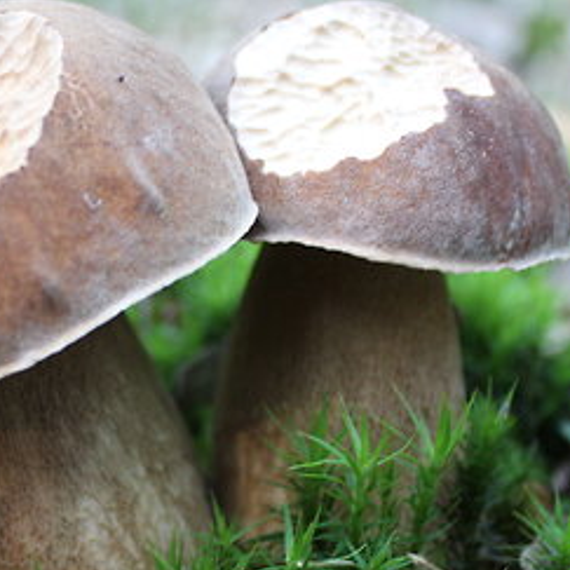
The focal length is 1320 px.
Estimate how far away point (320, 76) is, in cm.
23.0
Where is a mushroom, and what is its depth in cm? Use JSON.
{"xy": [5, 317], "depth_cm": 19.0}
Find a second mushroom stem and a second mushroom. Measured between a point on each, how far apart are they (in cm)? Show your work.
Second mushroom stem: at (324, 364), depth: about 25.1 cm
Second mushroom: at (367, 226), depth: about 21.2 cm
Difference across the image: about 2.3 cm
Depth difference = 25.1 - 21.2 = 3.9 cm
Total distance = sqrt(difference across the image^2 + depth difference^2) = sqrt(2.3^2 + 3.9^2) = 4.5 cm
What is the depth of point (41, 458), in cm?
23.2
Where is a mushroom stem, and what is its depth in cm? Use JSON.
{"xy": [48, 514], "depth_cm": 23.1}
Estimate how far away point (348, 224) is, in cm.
21.3
